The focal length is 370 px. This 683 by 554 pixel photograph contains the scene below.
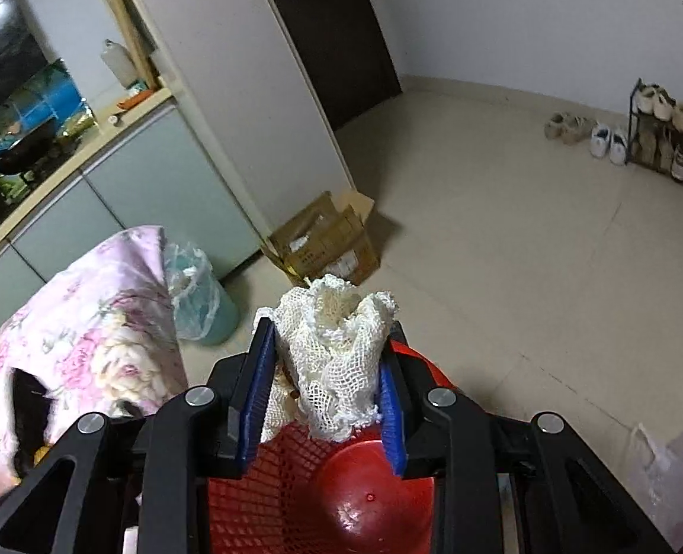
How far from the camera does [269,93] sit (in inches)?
34.54

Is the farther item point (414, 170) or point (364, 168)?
point (364, 168)

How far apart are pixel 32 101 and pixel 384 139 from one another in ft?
5.65

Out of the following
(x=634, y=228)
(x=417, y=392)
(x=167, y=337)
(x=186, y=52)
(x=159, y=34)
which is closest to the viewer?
(x=417, y=392)

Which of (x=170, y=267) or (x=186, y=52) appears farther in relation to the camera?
(x=170, y=267)

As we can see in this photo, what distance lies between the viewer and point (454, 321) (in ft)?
3.20

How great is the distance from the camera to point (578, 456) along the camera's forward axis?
0.182ft

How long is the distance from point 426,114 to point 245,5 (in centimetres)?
131.0

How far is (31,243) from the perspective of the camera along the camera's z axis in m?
0.86

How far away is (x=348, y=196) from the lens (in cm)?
113.0

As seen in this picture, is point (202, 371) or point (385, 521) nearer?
point (385, 521)

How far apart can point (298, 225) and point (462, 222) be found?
0.56 metres

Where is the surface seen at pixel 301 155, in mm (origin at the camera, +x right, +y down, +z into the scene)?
(-115, -357, 1028)

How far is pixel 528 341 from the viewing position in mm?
848

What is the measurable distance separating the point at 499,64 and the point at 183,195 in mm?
1601

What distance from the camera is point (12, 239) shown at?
81.8 cm

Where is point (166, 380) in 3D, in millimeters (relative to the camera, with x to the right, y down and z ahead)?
(-164, 103, 310)

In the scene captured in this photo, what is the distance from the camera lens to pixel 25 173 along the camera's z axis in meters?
0.95

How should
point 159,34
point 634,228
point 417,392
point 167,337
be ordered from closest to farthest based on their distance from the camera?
1. point 417,392
2. point 167,337
3. point 159,34
4. point 634,228

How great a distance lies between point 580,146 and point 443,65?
973mm

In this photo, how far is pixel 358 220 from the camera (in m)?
1.06

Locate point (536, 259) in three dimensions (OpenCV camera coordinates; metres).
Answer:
(0.590, -0.041, 0.992)

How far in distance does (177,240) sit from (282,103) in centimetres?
61.5
